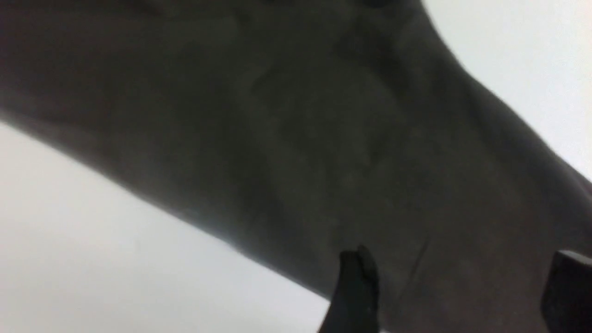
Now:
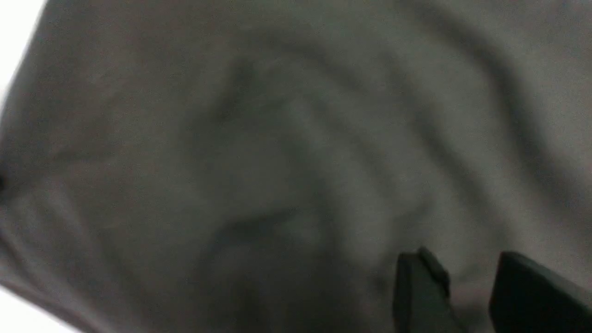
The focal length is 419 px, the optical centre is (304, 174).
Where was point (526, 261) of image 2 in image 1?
on the gripper
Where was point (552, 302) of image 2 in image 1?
on the gripper
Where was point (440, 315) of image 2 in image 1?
on the gripper
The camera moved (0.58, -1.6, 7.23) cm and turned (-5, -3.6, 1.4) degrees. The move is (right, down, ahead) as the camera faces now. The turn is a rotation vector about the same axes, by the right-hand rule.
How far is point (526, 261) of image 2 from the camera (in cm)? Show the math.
Match in image 1: it moves with the camera, so can't triangulate
Estimated depth: about 10.2 cm
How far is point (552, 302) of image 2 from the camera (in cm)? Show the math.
Match in image 1: it moves with the camera, so can't triangulate
Estimated depth: about 8.6 cm
